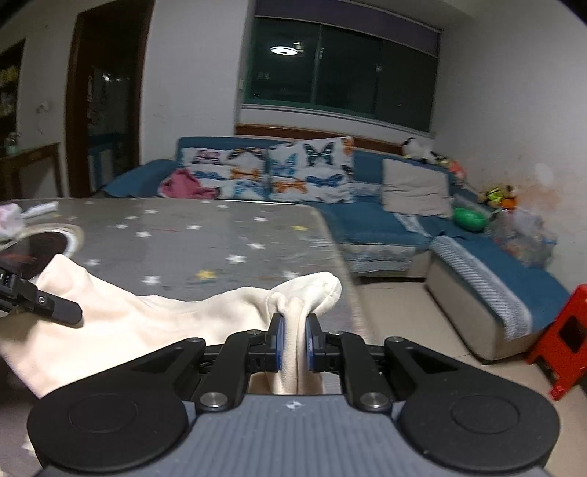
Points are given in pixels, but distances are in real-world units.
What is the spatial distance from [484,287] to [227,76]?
212.6 cm

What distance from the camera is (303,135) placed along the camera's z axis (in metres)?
2.155

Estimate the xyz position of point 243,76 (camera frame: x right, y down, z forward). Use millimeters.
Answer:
(-439, -1561, 2007)

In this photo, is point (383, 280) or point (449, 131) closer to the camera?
point (383, 280)

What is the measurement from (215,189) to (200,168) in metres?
0.326

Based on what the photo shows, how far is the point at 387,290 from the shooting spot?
1.528m

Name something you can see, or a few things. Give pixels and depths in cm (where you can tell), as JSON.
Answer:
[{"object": "cloth", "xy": [121, 319], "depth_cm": 16.3}, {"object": "round induction hob", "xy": [40, 241]}, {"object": "blue sofa", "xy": [385, 220], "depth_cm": 164.1}, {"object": "red stool", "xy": [561, 341]}]

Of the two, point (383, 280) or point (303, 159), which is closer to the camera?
point (383, 280)

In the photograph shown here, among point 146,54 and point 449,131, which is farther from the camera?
point 449,131

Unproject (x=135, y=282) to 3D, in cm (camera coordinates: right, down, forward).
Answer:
(-20.9, 3.7, 31.7)

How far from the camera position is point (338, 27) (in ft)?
6.660

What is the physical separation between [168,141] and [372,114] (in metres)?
2.017

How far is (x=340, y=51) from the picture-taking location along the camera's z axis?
2.176 meters

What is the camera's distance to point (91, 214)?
1.653 ft

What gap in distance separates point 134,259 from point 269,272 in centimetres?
20.8

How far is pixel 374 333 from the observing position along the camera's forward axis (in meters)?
0.286

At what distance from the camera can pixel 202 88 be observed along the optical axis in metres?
1.702

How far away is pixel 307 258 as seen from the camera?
42.5 centimetres
